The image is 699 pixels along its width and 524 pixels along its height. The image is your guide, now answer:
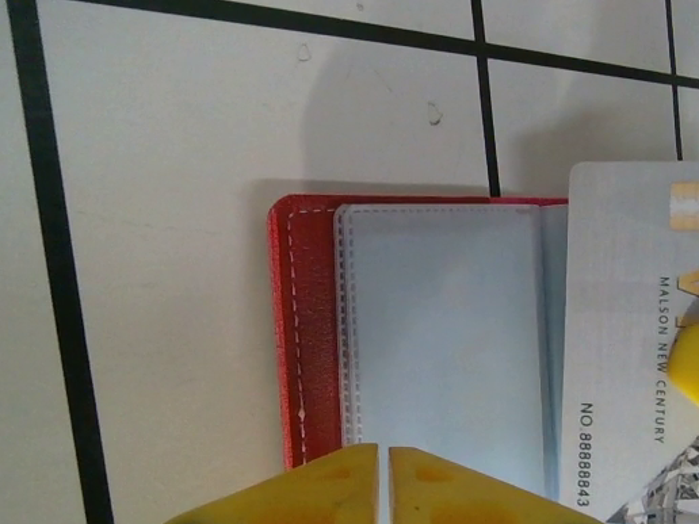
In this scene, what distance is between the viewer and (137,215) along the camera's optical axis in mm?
92

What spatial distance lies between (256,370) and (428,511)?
0.046m

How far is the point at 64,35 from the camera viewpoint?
0.285 ft

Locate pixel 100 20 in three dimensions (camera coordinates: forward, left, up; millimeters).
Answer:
(90, 41, 39)

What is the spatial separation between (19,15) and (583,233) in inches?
4.64

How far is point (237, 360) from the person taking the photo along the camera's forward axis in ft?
0.330

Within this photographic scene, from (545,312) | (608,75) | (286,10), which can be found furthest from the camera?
(608,75)

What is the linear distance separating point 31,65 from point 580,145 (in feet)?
0.455

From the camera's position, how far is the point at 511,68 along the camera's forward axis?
5.60 inches

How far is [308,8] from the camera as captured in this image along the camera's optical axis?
11.0 cm

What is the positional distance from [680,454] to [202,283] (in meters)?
0.112

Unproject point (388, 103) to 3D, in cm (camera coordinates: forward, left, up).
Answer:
(12.0, -0.9, 3.5)

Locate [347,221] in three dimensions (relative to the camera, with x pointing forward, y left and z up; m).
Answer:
(0.105, 0.000, 0.008)

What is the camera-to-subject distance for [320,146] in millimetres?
111

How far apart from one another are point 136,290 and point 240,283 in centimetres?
1.8

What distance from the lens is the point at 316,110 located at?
11.1cm

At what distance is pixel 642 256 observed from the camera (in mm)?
119

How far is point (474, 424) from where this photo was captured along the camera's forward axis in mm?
122

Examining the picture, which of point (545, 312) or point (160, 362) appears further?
point (545, 312)

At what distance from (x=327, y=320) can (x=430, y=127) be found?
5.4 cm

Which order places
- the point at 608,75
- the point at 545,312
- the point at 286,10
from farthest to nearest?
the point at 608,75
the point at 545,312
the point at 286,10

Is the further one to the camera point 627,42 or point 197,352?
point 627,42

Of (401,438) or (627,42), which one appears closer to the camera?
(401,438)
